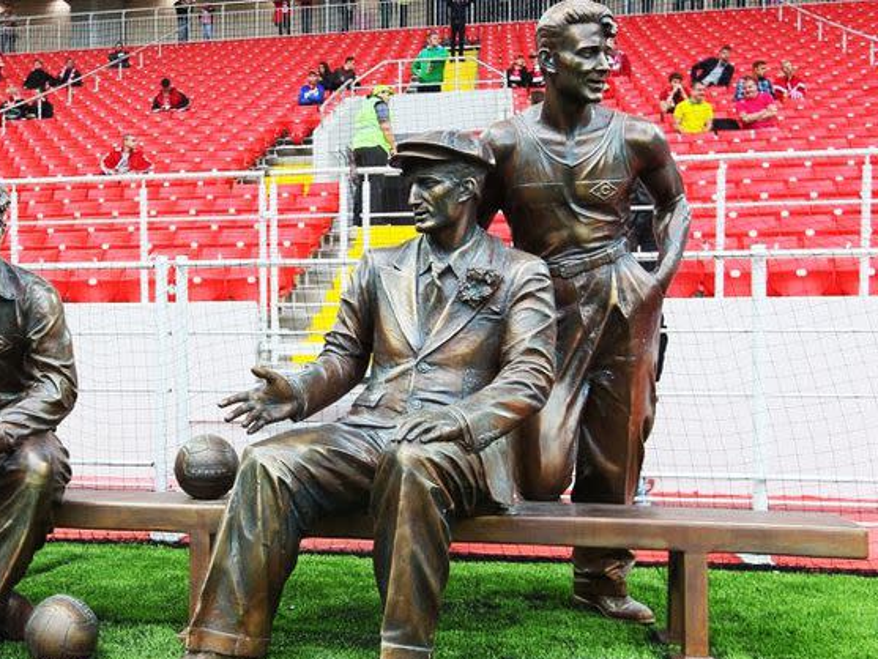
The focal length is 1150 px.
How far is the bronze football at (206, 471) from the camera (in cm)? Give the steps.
Edges: (172, 467), (238, 467)
Actual span ≈ 24.2 cm
Apparent span = 238 - 172 = 66 px
Distance from the camera = focal length · actual span / apparent span = 1150 · 24.2 / 66 = 421.7 cm
